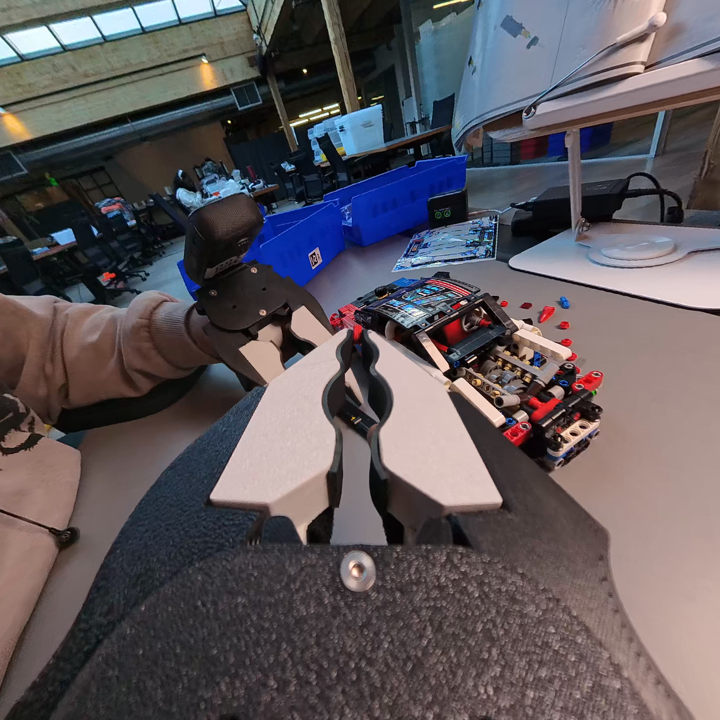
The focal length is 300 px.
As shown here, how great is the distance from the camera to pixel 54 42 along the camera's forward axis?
485.0cm

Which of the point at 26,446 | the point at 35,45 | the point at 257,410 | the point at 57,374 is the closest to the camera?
the point at 257,410

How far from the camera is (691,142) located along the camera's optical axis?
286.9 cm

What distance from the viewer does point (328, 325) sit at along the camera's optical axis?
272 mm

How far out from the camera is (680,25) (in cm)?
21.8

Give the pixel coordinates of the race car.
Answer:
[467, 358]

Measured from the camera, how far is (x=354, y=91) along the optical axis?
463.7 cm

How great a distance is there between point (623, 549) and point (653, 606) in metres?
0.022

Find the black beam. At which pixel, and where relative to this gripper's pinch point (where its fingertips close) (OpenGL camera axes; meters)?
[356,419], offset (-0.003, -0.063, -0.097)

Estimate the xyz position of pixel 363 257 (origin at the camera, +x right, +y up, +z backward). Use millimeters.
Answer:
(7, 211, -618)

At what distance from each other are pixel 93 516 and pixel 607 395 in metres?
0.414

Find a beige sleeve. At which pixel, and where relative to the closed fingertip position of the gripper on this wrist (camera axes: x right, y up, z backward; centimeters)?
(97, 350), offset (-29.1, -0.4, -18.2)

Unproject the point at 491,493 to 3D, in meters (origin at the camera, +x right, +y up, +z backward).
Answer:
(0.029, -0.029, -0.066)

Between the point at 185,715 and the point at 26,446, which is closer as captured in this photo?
the point at 185,715

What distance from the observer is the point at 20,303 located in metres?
0.326

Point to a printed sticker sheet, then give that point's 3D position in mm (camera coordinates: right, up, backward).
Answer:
(448,243), at (155, 205, -531)

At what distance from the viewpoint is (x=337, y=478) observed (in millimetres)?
77

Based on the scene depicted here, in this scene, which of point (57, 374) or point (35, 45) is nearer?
point (57, 374)

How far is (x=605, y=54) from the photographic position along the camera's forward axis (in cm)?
24.2

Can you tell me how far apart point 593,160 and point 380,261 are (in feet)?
14.224

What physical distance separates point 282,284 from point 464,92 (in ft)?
1.189
